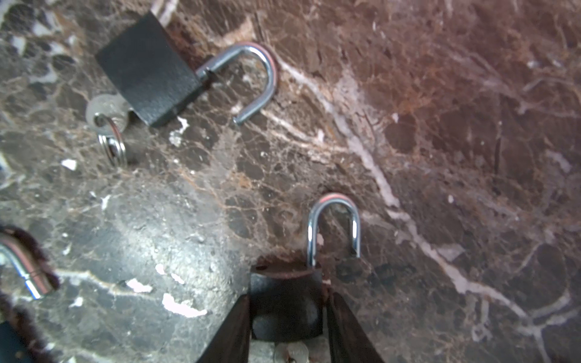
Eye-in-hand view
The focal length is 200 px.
(1) Measuring in pixels up from the bottom edge of the photo, is the lock at (286, 301) at a greater height than the shackle at (333, 198)?
Solution: No
(2) Rotating the picture 90 degrees counterclockwise, which would sit farther right, the shackle at (333, 198) or the lock at (286, 301)?
Solution: The lock
